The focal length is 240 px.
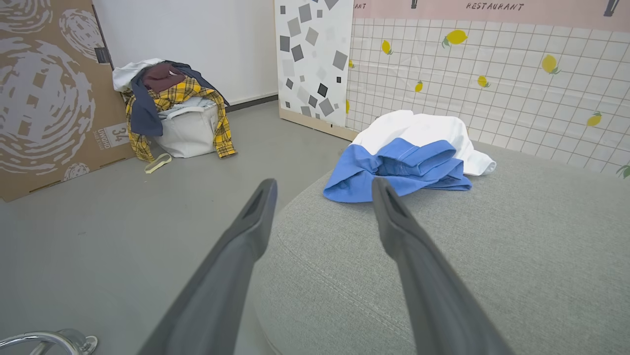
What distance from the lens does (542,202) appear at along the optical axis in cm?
33.8

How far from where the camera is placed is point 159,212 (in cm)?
88.8

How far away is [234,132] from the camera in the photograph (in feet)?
4.967

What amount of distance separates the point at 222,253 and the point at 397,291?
24.2 cm

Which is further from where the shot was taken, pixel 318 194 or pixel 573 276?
pixel 318 194

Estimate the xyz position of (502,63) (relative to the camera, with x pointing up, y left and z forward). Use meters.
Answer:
(0.377, -0.671, 0.833)

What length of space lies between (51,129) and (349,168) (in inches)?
51.95

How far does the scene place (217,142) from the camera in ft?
4.033

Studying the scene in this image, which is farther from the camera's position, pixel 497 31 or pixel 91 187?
pixel 91 187

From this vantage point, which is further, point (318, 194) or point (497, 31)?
point (497, 31)

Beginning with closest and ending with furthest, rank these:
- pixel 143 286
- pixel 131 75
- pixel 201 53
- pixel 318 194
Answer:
pixel 318 194 → pixel 143 286 → pixel 131 75 → pixel 201 53

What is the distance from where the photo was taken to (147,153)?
1172 millimetres

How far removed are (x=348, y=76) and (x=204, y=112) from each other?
0.743 metres

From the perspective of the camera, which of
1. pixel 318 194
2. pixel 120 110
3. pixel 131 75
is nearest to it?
pixel 318 194

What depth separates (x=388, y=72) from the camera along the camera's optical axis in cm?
110.1

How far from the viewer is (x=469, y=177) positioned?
0.400 m

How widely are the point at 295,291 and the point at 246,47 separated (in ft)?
5.958

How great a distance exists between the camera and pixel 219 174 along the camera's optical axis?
1.108 m

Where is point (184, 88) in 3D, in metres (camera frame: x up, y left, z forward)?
(0.370, 0.595, 1.083)

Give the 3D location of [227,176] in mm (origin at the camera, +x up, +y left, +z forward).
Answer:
(-33, 399, 1094)

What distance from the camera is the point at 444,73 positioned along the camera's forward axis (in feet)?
3.155

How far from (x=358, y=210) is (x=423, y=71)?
0.901m

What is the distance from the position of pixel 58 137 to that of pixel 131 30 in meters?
0.648
